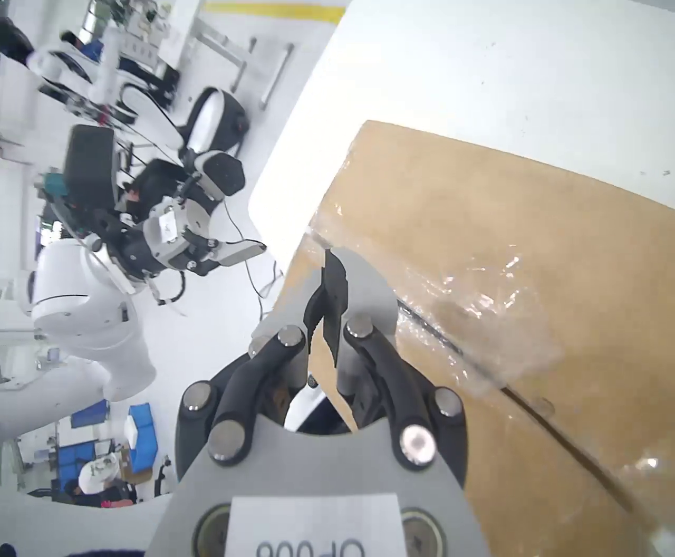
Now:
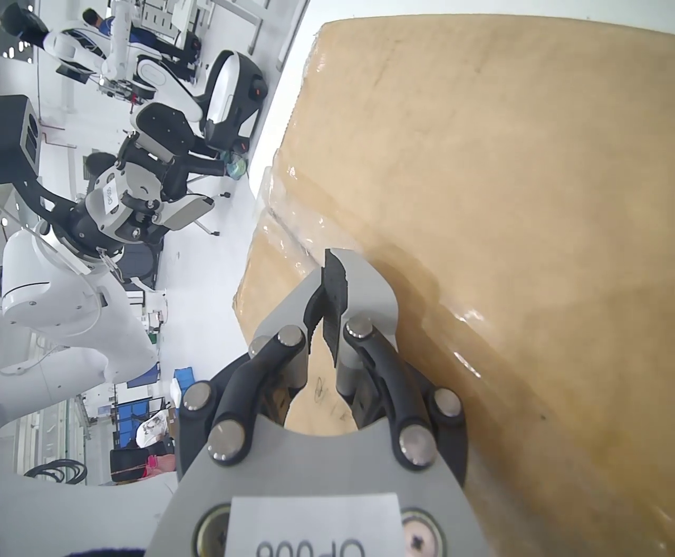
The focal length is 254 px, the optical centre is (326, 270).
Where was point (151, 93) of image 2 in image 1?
[132, 118]
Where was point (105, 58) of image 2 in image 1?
[91, 82]
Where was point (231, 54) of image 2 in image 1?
[215, 90]
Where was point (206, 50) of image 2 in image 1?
[185, 83]
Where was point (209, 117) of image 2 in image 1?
[189, 146]
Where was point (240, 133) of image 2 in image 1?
hidden
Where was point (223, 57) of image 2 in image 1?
[207, 92]
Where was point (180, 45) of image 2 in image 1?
[160, 75]
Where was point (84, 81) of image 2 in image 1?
[64, 101]
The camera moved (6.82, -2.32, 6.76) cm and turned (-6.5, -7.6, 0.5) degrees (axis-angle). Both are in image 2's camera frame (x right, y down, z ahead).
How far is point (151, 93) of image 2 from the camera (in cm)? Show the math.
In image 1: (132, 118)
Lens distortion: too large to triangulate
Depth ~ 171.1 cm
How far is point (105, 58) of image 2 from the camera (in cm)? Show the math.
In image 1: (91, 82)
Lens distortion: too large to triangulate
Depth ~ 128.8 cm
